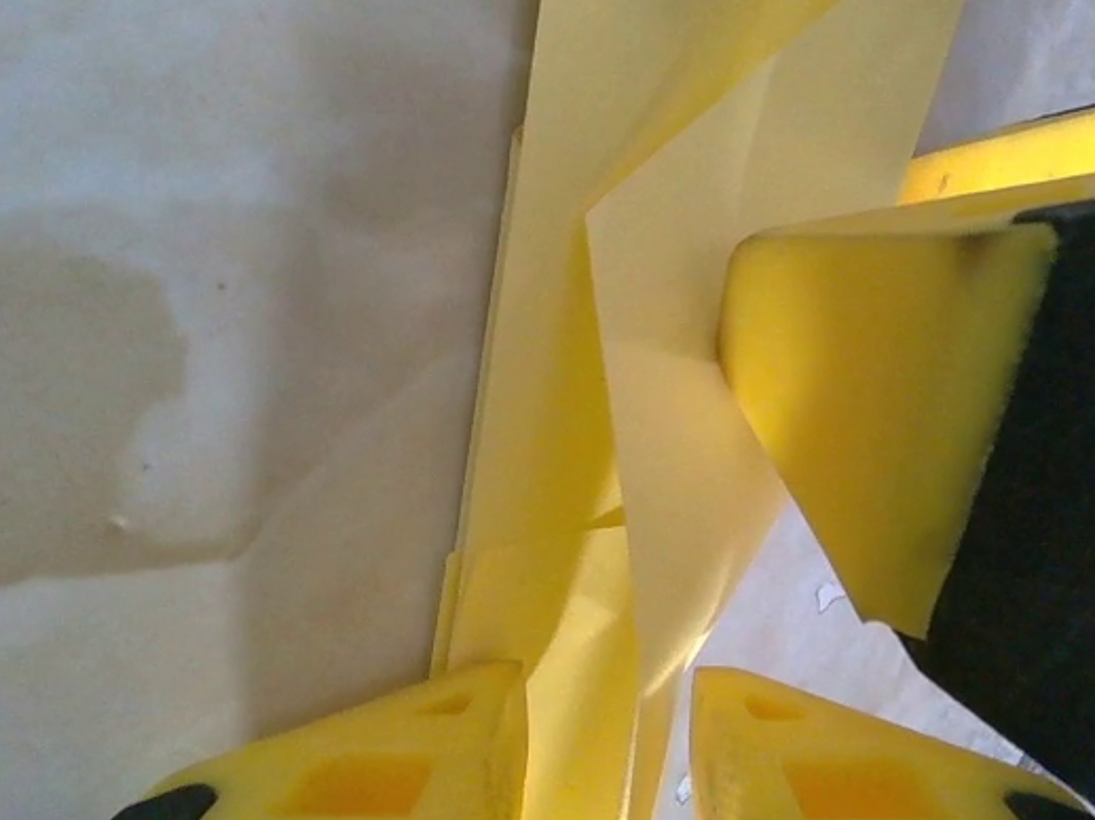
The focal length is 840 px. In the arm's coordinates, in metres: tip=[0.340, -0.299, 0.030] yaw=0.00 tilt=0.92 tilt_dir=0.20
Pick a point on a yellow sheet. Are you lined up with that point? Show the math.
Yellow sheet: at (740, 41)
Where the gripper would land if lowered vertically: (540, 670)
Gap right in the image ≈ 0.033 m
Gap up in the image ≈ 0.073 m
Image right, in the arm's axes = (cos(yaw), sin(yaw)) = (cos(0.00), sin(0.00)) = (1.000, 0.000)
Image up, in the arm's axes = (-sin(yaw), cos(yaw)) = (0.000, 1.000)
Move = gap right * image right + gap up * image up = 0.033 * (1.000, 0.000) + 0.073 * (0.000, 1.000) = (0.033, 0.073) m
Target = tip + move = (0.340, -0.299) + (0.033, 0.073) = (0.373, -0.226) m
Distance to move = sqrt(0.033^2 + 0.073^2) = 0.080 m
Lined up (within 0.02 m)? 0.080 >= 0.02, so no
